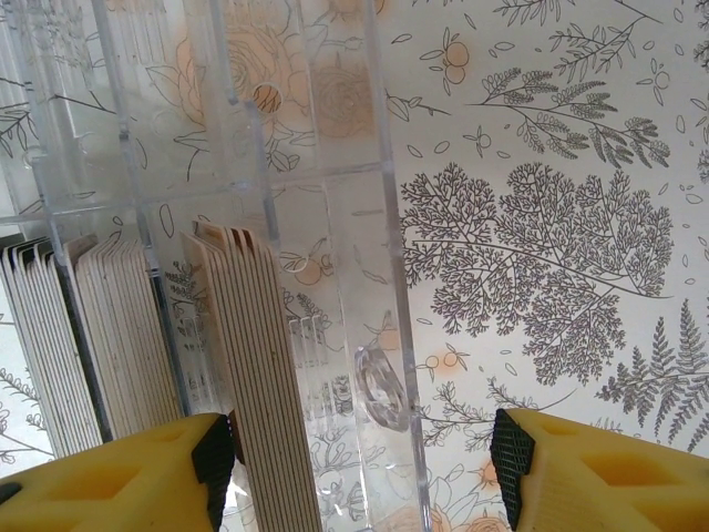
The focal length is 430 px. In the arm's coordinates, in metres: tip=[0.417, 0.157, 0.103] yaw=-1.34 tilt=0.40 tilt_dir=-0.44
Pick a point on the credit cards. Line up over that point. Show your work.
Credit cards: pixel (260, 376)
Spot straight below the gripper: (305, 327)
Offset right in the image ≈ -0.021 m
Offset up in the image ≈ 0.018 m, after correcting for the viewing angle (in raw pixels, the point is below the landing spot)
Image right, in the arm's axes = (cos(yaw), sin(yaw)) = (cos(-1.34), sin(-1.34)) = (0.229, -0.973)
Image up, in the arm's axes = (-sin(yaw), cos(yaw)) = (0.973, 0.229)
Move = offset right * image right + offset up * image up = -0.021 * (0.229, -0.973) + 0.018 * (0.973, 0.229) = (0.013, 0.025) m
New position = tip + move = (0.417, 0.157) + (0.013, 0.025) = (0.430, 0.182) m
Length of the move = sqrt(0.013^2 + 0.025^2) = 0.028 m
Lined up before moving (within 0.02 m)? 0.028 >= 0.02, so no
